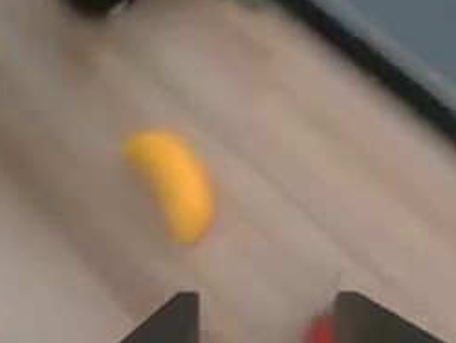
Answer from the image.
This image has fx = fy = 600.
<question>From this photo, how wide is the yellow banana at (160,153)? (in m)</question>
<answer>The yellow banana at (160,153): about 0.039 m.</answer>
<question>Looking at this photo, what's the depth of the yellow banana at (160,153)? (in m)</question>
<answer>0.433 m.</answer>
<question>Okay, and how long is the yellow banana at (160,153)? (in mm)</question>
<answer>84 mm, roughly.</answer>
